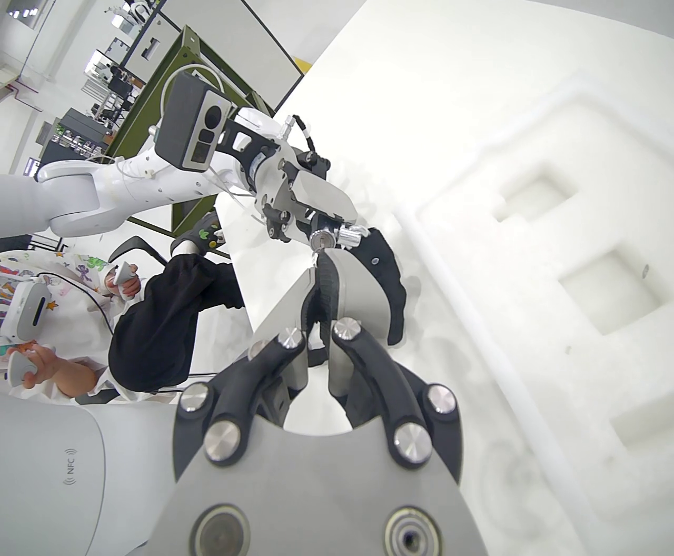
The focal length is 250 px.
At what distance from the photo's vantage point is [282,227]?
0.238m

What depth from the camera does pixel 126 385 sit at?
0.506m

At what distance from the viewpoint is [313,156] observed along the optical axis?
0.723ft

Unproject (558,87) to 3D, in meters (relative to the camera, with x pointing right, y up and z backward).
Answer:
(0.206, 0.162, -0.200)

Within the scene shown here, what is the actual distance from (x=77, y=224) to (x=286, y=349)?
0.480 meters

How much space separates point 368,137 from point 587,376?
0.370 meters

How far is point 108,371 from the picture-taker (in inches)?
25.82

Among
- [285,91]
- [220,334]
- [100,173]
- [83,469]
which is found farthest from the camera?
[285,91]

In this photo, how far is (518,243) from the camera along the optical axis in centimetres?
20.2

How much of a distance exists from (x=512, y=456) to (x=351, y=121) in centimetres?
46.7

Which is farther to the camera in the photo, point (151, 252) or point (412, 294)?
point (151, 252)

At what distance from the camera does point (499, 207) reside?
218 millimetres

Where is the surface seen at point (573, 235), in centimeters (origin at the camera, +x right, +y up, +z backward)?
(18.9, 2.6, -18.0)

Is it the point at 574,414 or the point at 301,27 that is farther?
the point at 301,27

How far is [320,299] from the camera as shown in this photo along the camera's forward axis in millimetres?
120

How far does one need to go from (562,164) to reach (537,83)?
0.421 ft

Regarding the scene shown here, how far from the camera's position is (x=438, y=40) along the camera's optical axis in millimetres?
340

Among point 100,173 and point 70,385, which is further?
point 70,385

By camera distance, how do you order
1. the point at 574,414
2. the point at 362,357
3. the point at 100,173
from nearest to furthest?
1. the point at 362,357
2. the point at 574,414
3. the point at 100,173

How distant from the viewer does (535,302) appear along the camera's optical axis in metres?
0.185

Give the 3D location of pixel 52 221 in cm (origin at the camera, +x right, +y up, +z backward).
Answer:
(-41.9, 7.3, -36.1)

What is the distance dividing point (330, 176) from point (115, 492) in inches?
19.90

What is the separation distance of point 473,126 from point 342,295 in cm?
30.2
